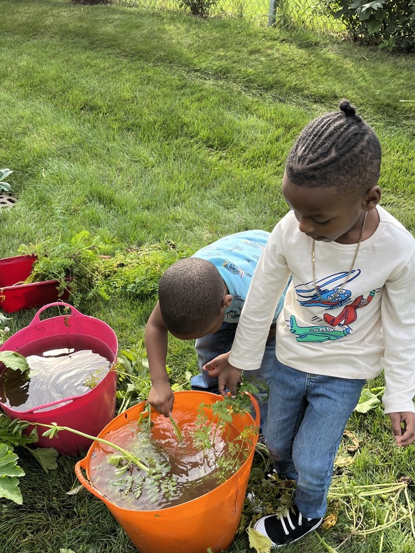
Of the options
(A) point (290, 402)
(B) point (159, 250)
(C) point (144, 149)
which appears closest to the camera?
(A) point (290, 402)

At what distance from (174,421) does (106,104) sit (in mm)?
4118

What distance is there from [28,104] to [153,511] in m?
4.84

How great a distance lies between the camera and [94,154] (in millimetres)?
4494

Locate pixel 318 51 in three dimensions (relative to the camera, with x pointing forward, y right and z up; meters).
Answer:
(6.37, 1.32, 2.66)

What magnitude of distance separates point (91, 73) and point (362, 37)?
131 inches

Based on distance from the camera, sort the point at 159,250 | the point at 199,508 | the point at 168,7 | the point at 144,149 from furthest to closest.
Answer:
the point at 168,7, the point at 144,149, the point at 159,250, the point at 199,508

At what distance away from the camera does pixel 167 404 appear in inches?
71.2

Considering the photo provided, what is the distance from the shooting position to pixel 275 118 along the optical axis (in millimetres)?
4921

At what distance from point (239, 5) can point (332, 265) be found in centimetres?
734

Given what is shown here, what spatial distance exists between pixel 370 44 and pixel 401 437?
20.2ft

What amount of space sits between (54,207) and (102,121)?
1871mm

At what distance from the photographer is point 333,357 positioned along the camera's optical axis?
5.51ft

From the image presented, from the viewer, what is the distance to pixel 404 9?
6.14m

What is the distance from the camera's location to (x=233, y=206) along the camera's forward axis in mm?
3847

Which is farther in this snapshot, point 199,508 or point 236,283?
point 236,283

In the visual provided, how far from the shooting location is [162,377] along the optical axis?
1.85 m

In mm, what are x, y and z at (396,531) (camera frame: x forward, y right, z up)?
(1928, 709, -955)

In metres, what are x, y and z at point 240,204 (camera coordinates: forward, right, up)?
(3.84, 0.24, 0.52)

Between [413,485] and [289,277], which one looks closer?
[289,277]

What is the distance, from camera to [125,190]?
3.98 meters

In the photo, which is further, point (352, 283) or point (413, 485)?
point (413, 485)

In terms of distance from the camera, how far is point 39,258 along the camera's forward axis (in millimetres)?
2944
